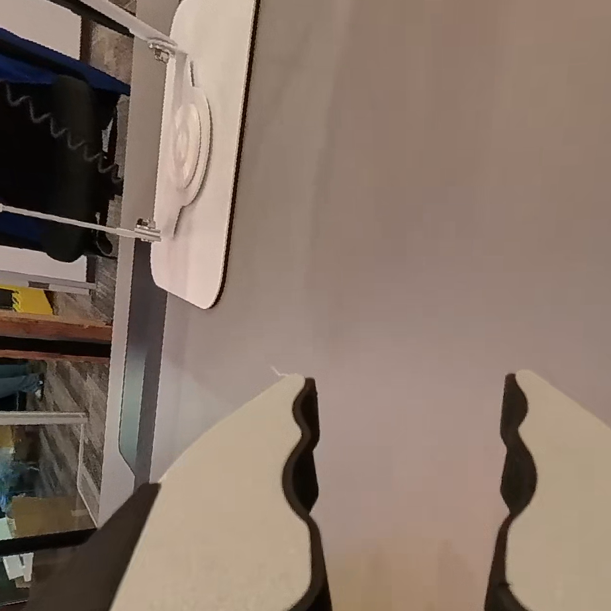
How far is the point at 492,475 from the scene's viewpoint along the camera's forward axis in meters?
0.183

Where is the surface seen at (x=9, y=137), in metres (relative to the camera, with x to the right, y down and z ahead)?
(-0.807, -0.440, 1.905)

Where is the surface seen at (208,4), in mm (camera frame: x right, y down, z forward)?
(-58, -208, 468)

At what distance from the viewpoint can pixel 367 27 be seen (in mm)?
291

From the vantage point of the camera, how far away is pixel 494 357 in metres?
0.191

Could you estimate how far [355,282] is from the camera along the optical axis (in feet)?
0.902

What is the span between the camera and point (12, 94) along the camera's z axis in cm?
182.6

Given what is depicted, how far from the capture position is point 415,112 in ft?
0.824

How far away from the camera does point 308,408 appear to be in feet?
0.396

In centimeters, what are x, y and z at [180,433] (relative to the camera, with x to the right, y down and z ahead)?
(-9.9, 11.4, 47.2)

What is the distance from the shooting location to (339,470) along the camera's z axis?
268 mm

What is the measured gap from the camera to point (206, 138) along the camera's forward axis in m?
0.443
